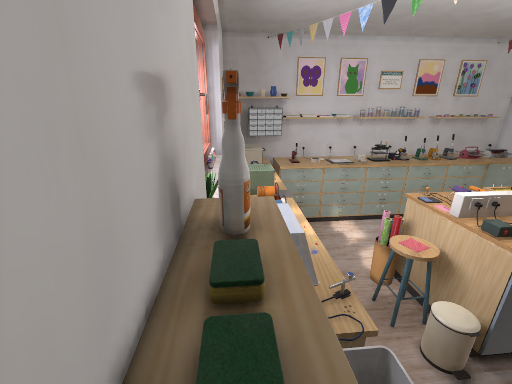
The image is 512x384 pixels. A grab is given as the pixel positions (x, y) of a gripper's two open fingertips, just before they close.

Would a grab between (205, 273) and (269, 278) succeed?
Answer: Yes

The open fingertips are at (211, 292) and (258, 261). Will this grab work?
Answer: No

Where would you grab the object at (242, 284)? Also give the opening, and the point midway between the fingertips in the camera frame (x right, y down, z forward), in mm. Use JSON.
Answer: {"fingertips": [[204, 275], [269, 271]], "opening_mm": 87, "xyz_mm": [-26, 110, 332]}

